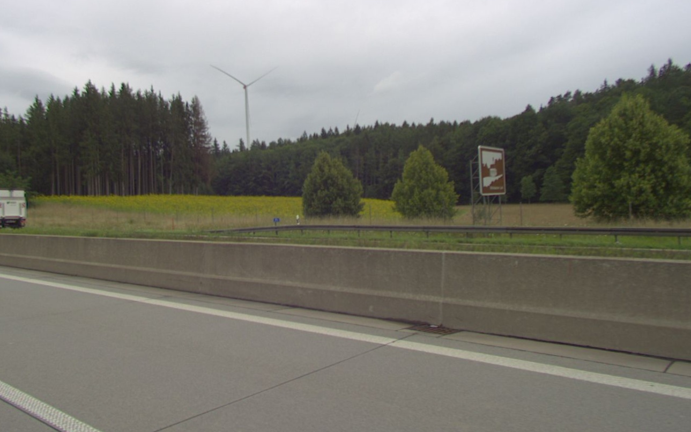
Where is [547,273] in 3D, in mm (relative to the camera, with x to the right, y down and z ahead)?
(2346, 659, 6722)

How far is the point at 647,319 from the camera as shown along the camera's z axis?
6.10 meters

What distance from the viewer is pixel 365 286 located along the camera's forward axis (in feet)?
26.6

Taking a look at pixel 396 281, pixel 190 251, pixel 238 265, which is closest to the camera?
pixel 396 281

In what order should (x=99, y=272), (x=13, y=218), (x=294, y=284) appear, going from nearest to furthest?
(x=294, y=284) → (x=99, y=272) → (x=13, y=218)

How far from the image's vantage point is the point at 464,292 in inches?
284

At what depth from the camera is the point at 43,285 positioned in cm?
1096

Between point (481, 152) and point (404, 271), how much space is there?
21.1 metres

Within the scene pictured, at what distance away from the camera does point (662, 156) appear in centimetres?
3045

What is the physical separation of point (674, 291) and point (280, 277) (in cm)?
537

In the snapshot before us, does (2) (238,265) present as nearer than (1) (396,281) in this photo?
No

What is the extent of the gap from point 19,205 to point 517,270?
48.4m

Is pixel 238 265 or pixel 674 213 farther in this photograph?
pixel 674 213

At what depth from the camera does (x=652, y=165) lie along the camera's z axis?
3070cm

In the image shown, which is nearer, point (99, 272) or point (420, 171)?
point (99, 272)

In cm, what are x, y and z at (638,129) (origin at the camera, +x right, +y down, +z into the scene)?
(1544, -449, 3104)

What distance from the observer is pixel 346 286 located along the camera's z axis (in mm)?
8257

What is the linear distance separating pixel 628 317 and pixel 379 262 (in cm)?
310

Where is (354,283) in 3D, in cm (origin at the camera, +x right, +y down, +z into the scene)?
(11, 98, 818)

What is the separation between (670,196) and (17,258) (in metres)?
31.3

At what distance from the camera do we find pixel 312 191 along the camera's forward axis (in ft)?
149

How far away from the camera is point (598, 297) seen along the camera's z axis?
640 centimetres

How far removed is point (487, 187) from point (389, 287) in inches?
846
